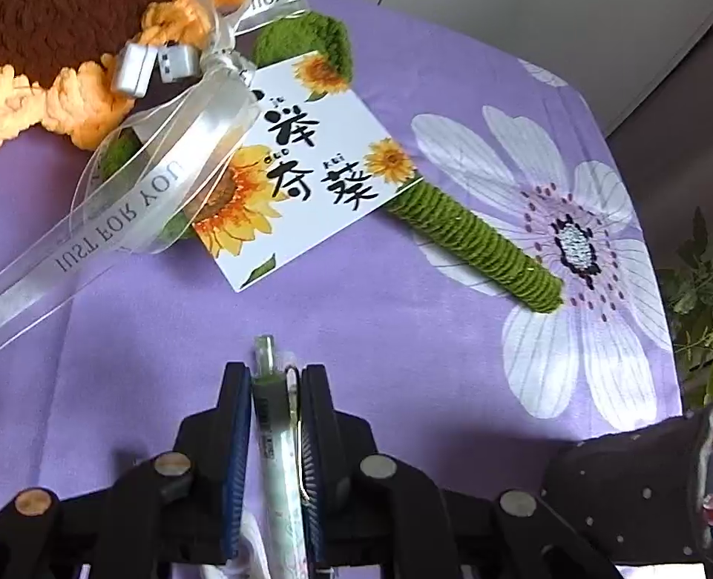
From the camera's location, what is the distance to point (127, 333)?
0.164 metres

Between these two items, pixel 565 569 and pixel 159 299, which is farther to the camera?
pixel 159 299

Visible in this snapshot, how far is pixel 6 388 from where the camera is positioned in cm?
13.4

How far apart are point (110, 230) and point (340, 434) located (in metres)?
0.115

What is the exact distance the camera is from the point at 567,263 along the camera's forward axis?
11.15 inches

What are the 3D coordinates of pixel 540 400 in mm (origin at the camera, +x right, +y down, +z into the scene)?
(102, 61, 230)

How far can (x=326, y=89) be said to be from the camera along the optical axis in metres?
0.210

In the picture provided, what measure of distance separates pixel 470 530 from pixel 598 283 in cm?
26.9

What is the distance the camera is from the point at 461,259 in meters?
0.246

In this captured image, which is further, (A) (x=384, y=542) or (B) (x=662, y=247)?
(B) (x=662, y=247)

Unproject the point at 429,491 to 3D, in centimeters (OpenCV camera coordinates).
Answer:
(1.4, 3.6, 7.5)

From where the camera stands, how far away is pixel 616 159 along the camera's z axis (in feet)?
2.657

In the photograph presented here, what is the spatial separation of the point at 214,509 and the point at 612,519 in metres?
0.177

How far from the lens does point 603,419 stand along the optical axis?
244 mm

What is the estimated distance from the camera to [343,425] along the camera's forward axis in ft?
0.320

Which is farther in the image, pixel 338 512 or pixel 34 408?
pixel 34 408

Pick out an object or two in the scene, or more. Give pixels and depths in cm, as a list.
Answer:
- card (301, 179): 19.1 cm
- crochet sunflower (56, 15): 14.3 cm
- pale green pen (283, 514): 11.2 cm
- white ribbon (100, 230): 14.8 cm

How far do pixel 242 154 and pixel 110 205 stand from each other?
0.063 m
